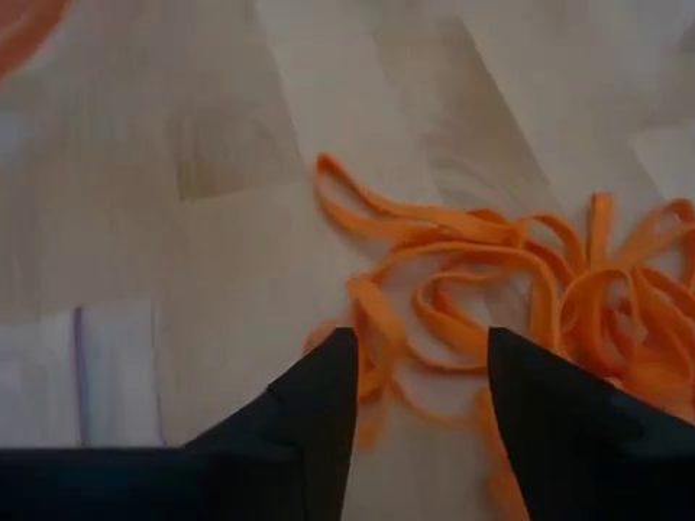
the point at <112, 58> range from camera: 0.183 metres
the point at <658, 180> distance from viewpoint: 0.175 metres
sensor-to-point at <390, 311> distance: 0.140 metres
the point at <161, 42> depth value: 0.188 metres
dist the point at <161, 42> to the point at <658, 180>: 0.202 metres
